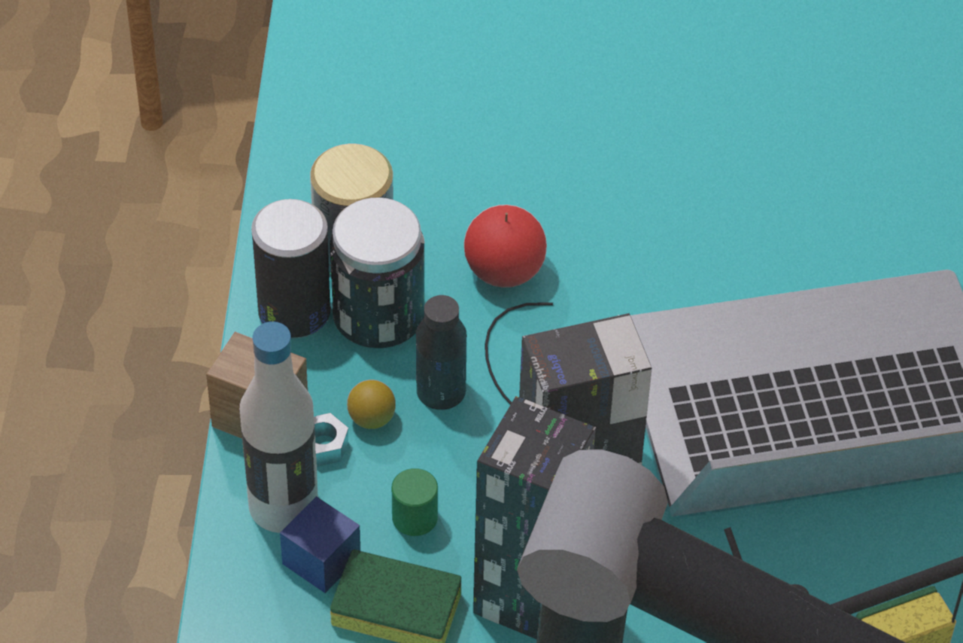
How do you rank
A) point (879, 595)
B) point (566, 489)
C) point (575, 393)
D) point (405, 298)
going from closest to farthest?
point (566, 489) → point (879, 595) → point (575, 393) → point (405, 298)

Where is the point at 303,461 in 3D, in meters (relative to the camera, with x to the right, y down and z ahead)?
(-0.147, 0.115, 2.219)

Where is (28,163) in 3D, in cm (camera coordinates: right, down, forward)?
(-56.5, -19.8, 335.5)

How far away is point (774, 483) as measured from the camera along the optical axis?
7.280 ft

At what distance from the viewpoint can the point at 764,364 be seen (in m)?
2.392

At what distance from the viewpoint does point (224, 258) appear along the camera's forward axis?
326.3 cm

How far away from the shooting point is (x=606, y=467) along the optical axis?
160.3cm

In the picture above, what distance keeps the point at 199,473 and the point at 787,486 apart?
39.44 inches

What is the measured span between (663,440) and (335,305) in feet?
1.038

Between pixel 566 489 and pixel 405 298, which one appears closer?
pixel 566 489

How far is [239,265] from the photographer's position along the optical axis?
2.469 metres

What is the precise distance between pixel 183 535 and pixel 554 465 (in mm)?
1029

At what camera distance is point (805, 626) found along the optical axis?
158.8 centimetres

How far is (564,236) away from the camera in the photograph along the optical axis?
2.498 m

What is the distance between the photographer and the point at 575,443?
2.080 m

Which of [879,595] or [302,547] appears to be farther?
[302,547]

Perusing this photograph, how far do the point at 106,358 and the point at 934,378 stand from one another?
1.149m

